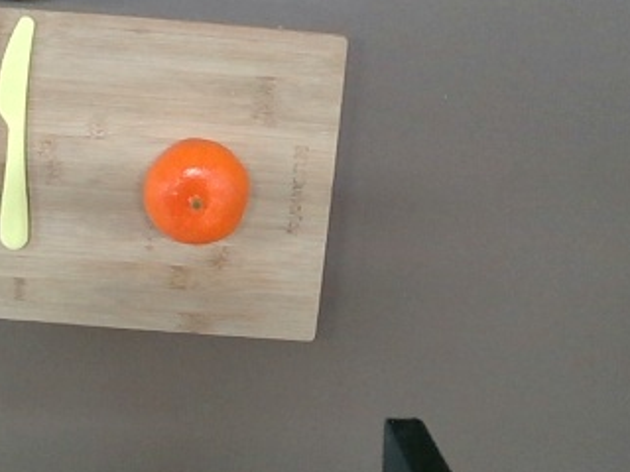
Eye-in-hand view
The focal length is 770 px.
Which half, bottom or top, does the cutting board located at (121, 89) occupy after the frame is given a three-quarter turn anticlockwise?
top
Which vertical rule-of-thirds line is the cutting board located at (121, 89) nearer to: right or left?
left
